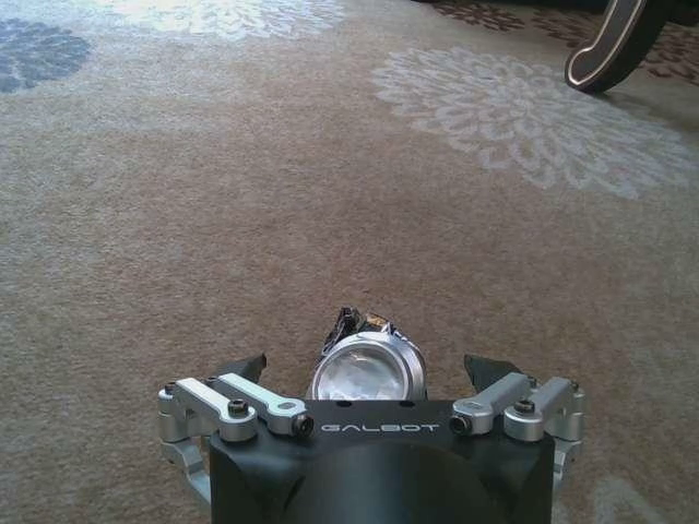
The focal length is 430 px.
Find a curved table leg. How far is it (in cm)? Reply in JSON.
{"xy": [612, 45], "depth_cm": 61.8}
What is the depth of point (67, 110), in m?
0.431
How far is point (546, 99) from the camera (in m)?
0.634
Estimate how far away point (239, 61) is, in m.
0.579
